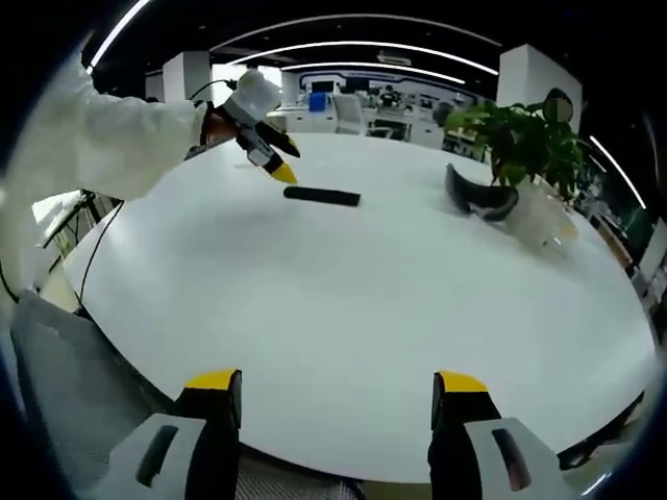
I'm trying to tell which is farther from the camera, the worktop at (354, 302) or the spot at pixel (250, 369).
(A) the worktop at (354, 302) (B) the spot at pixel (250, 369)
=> (A)
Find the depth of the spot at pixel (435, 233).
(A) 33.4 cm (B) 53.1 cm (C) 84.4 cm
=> (A)
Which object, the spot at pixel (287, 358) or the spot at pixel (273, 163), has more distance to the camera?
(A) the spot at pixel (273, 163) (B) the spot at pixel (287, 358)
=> (A)
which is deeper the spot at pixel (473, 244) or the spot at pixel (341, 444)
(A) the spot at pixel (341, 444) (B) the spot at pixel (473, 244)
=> (B)
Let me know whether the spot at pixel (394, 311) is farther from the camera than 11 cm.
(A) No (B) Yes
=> (B)
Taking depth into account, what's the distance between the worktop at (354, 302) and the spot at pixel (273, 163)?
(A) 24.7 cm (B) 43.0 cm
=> (A)
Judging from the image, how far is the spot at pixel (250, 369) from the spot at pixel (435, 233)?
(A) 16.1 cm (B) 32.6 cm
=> (B)
